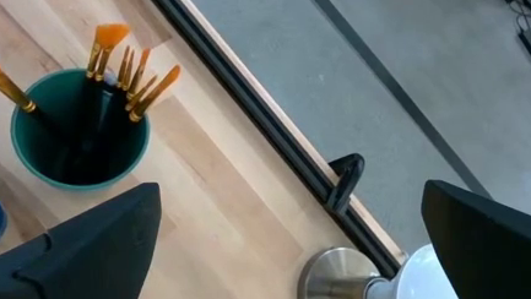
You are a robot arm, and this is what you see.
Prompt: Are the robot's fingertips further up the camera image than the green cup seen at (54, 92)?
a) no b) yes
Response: a

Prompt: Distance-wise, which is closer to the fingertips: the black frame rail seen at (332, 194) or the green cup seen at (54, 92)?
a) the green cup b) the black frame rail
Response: a

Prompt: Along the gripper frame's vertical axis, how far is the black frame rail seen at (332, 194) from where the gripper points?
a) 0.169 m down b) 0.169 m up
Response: a

